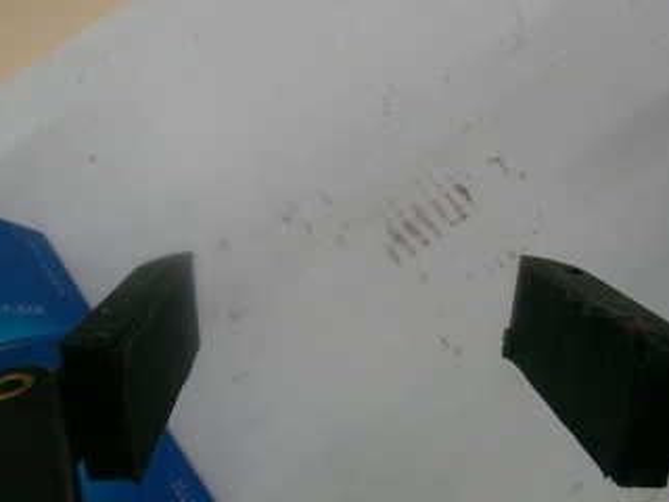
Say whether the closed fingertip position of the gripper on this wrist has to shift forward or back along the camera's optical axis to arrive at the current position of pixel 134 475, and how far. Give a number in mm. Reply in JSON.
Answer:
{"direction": "back", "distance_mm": 42}

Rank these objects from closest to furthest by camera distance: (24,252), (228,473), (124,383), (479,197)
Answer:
(124,383), (24,252), (228,473), (479,197)

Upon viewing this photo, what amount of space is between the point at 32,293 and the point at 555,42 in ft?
1.28

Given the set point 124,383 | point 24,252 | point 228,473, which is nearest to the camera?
point 124,383

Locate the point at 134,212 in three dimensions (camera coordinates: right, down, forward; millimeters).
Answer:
(-144, -28, 317)

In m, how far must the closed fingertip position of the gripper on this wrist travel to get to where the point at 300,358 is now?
0.20

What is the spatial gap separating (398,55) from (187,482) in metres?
0.33

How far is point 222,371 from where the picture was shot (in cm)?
30.4

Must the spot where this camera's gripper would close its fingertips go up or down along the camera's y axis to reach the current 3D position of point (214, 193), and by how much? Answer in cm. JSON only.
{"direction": "up", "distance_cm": 4.9}

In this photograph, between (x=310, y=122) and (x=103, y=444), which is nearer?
(x=103, y=444)

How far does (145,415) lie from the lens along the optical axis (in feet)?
0.24

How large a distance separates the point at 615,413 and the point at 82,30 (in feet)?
1.33

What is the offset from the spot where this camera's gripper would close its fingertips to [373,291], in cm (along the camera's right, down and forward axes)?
(2.3, 2.0, 20.0)

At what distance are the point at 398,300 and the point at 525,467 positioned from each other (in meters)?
0.14

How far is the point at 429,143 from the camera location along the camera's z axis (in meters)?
0.33

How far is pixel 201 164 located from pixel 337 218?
0.11 metres

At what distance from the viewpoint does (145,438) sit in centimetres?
7.4

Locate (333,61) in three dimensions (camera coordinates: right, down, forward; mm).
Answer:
(-1, -140, 337)

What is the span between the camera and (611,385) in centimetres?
7.3

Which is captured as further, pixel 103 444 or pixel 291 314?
pixel 291 314

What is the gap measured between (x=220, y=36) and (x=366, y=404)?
288mm

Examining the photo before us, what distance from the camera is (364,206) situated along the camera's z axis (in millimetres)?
322

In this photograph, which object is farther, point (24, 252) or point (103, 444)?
point (24, 252)

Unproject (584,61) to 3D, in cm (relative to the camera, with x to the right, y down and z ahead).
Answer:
(18.2, -13.8, 34.1)

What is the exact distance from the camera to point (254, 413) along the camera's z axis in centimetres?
30.1

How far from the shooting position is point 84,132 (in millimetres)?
325

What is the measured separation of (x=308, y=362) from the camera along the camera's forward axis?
12.06 inches
